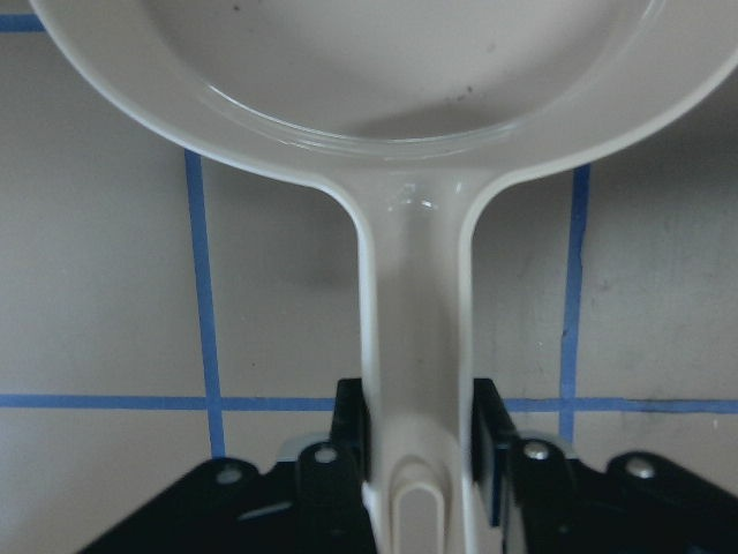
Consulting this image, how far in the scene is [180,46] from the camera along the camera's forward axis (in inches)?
7.23

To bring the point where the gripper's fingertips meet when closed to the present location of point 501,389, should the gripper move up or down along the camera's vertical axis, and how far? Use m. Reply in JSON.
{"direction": "down", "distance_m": 0.038}

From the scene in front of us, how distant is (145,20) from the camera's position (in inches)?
7.02

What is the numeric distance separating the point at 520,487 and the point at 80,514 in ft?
1.320

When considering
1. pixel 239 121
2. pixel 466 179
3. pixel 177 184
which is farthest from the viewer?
pixel 177 184

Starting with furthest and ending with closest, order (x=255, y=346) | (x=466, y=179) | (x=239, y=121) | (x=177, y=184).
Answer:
(x=255, y=346), (x=177, y=184), (x=239, y=121), (x=466, y=179)

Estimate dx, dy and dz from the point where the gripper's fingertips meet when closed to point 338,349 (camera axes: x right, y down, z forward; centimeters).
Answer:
(-3.8, 1.0, 19.8)

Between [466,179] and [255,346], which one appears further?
[255,346]

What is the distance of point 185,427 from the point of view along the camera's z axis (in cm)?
37.2

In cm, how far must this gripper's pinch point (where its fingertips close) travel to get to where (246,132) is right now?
10.4

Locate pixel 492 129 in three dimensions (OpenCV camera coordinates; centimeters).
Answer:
(4.2, -5.3, 19.8)

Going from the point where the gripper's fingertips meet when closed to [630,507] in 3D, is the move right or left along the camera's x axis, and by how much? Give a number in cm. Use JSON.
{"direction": "right", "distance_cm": 3.5}

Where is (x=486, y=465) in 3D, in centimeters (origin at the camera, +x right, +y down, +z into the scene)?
(2.6, 4.6, 13.0)

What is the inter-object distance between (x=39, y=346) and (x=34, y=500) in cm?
11.9

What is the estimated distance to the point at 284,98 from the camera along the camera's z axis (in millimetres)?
193

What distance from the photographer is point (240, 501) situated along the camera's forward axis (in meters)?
0.102

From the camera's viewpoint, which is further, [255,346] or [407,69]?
[255,346]

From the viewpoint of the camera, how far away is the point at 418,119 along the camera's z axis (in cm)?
19.7

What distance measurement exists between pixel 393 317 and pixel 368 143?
7.9 cm

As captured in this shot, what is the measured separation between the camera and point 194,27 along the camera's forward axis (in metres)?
0.184

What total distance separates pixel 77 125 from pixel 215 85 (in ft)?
0.619

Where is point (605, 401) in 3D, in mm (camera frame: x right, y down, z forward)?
(153, 84, 361)

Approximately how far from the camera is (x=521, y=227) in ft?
1.106

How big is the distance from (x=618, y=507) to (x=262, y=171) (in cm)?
11.5

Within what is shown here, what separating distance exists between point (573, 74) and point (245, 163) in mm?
125

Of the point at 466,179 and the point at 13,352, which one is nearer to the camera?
the point at 466,179

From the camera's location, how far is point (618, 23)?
0.623 feet
